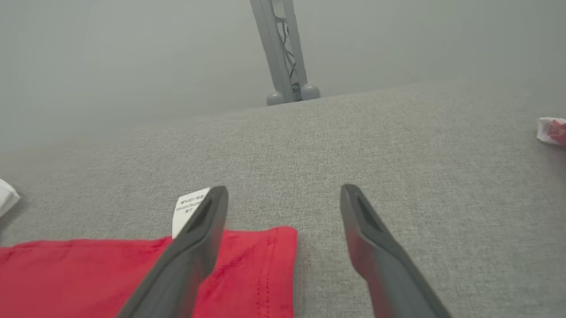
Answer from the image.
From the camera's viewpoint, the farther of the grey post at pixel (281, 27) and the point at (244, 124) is the grey post at pixel (281, 27).
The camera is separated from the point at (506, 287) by twelve centimetres.
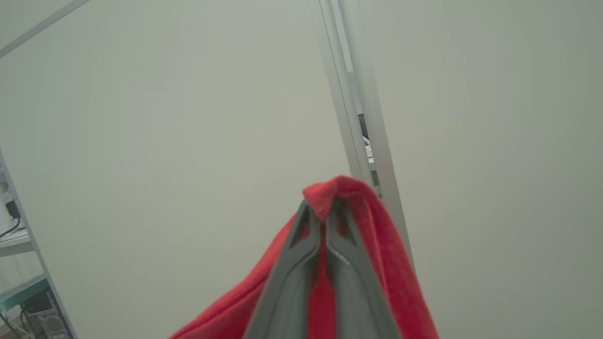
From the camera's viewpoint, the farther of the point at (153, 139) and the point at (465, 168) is the point at (153, 139).
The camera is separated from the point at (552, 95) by forty centimetres.
